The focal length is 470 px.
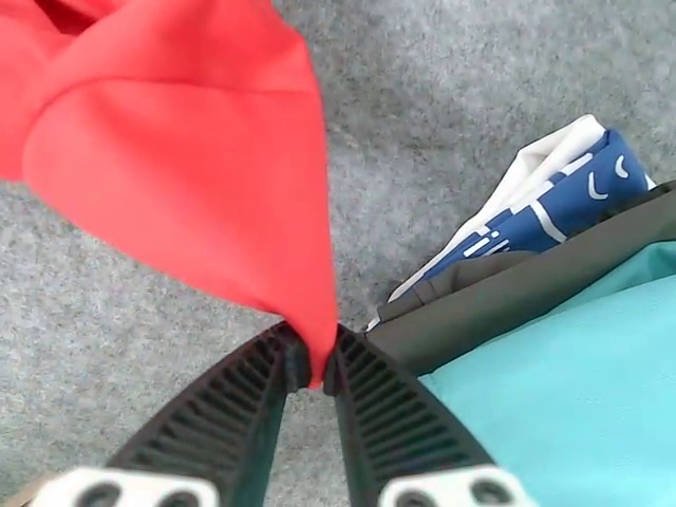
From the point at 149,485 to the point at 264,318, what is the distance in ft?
0.589

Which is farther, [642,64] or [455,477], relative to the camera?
[642,64]

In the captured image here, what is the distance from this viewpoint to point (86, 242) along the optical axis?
23.1cm

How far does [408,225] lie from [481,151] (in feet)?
0.167

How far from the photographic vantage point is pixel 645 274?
19.8 cm

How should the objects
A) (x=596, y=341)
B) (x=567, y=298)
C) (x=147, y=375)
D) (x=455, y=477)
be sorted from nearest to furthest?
(x=455, y=477) → (x=596, y=341) → (x=567, y=298) → (x=147, y=375)

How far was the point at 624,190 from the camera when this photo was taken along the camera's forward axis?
0.209m

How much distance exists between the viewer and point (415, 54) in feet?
0.727

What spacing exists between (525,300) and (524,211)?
0.139 ft

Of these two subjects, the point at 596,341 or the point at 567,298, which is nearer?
the point at 596,341

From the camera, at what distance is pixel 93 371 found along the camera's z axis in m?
0.249

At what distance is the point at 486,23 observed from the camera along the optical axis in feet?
0.722

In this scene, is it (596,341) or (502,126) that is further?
(502,126)

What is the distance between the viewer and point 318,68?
219 millimetres

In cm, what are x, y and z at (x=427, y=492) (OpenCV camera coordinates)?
(1.2, 3.7, 7.3)

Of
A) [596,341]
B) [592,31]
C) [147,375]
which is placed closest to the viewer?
[596,341]

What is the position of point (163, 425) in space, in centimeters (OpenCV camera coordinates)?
(-3.4, 3.1, 8.8)

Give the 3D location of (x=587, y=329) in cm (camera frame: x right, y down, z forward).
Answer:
(8.9, 2.8, 17.8)

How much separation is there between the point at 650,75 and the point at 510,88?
7.1 cm

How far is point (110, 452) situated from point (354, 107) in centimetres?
22.7

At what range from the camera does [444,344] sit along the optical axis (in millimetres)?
191

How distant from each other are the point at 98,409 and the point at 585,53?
0.306m

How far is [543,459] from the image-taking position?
18.4cm
